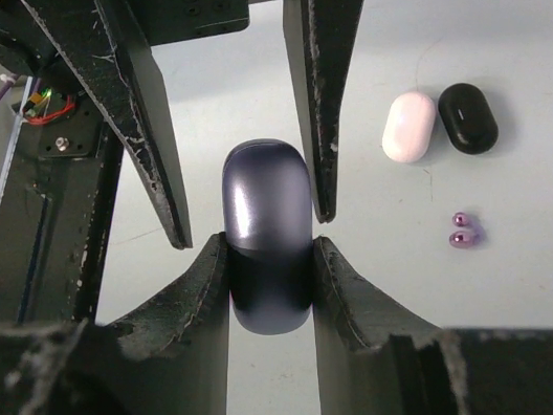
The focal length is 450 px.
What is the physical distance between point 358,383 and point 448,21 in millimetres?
452

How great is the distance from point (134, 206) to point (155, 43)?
1.014 feet

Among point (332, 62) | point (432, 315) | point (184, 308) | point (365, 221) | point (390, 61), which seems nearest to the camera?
point (184, 308)

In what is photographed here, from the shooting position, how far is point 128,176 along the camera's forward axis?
0.468m

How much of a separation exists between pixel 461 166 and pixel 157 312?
1.186 ft

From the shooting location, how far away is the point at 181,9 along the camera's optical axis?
0.154m

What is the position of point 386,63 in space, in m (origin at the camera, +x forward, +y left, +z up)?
(0.435, -0.108, 0.141)

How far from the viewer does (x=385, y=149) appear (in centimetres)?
39.5

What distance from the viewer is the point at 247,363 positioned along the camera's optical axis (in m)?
0.386

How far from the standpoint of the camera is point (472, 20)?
1.402 feet

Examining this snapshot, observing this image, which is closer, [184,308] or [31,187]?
[184,308]

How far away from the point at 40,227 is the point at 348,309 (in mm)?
465

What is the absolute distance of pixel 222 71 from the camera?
478mm

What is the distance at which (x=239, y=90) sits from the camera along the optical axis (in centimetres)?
46.6

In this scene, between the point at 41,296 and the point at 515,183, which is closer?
the point at 515,183

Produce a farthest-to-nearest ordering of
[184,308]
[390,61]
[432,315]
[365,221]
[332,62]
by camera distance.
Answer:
1. [390,61]
2. [365,221]
3. [432,315]
4. [332,62]
5. [184,308]

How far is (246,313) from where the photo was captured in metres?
0.136

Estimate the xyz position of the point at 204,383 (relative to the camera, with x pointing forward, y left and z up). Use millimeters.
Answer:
(72, 11, -28)

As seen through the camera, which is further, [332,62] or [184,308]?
[332,62]

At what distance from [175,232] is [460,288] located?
288 millimetres

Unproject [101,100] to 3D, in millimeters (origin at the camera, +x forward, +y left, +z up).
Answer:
(121, 48, 29)

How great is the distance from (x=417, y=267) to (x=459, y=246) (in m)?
0.038

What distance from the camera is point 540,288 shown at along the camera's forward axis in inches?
13.78
